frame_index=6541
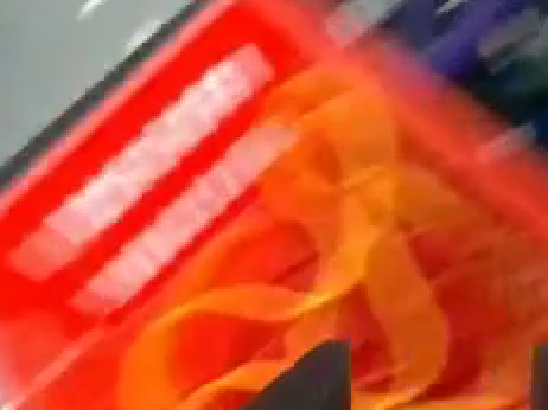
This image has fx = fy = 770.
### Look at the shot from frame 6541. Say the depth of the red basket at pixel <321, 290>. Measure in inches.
8.0 inches.

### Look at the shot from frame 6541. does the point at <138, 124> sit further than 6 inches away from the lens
Yes.

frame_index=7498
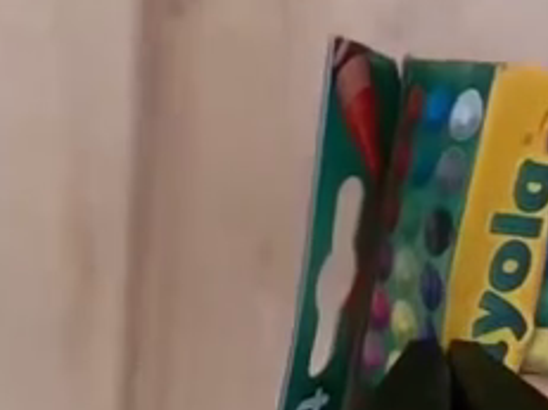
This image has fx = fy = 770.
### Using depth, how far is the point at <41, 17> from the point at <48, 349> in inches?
3.1 inches.

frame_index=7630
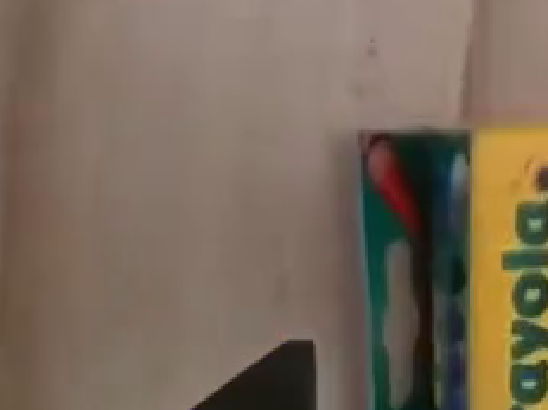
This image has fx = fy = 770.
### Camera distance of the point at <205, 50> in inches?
5.6 inches.

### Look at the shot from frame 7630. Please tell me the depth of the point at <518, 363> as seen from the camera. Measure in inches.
4.9 inches.

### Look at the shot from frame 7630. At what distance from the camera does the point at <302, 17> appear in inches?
5.6 inches.

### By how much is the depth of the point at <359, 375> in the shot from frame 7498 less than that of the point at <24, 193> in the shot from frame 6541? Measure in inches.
3.2 inches.

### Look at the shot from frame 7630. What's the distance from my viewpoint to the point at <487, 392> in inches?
4.9 inches.

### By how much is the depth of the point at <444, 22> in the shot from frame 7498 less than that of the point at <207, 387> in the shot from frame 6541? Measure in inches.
1.6 inches.

